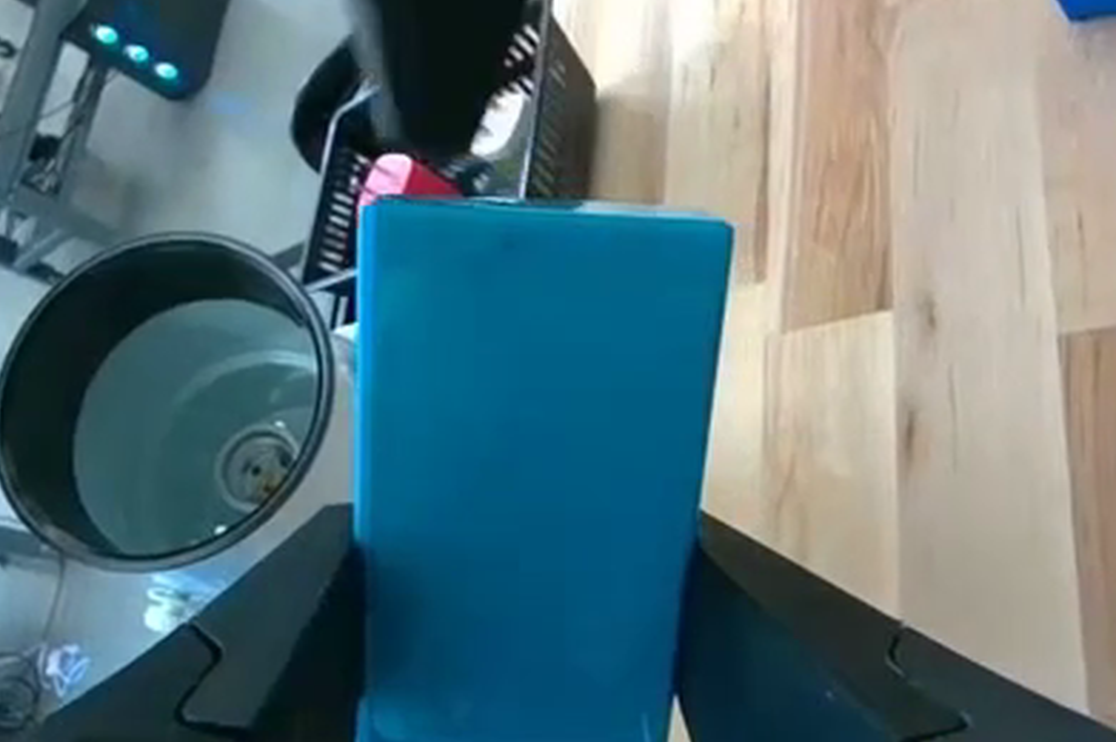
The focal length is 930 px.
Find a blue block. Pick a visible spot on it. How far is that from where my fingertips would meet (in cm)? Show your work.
Where the fingertips would meet: at (519, 569), depth ≈ 11.0 cm
Blue block: at (538, 309), depth ≈ 8.4 cm
Forward = object depth − fingertip depth = 8.4 − 11.0 = -2.6 cm
Right of the fingertips ≈ -0.1 cm
Down from the fingertips ≈ -2.8 cm
Distance = √(forward² + right² + down²) = √((-2.6)² + (-0.1)² + (-2.8)²) = 3.8 cm
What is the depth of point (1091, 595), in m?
0.228
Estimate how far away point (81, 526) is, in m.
0.291
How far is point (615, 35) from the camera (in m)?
0.433
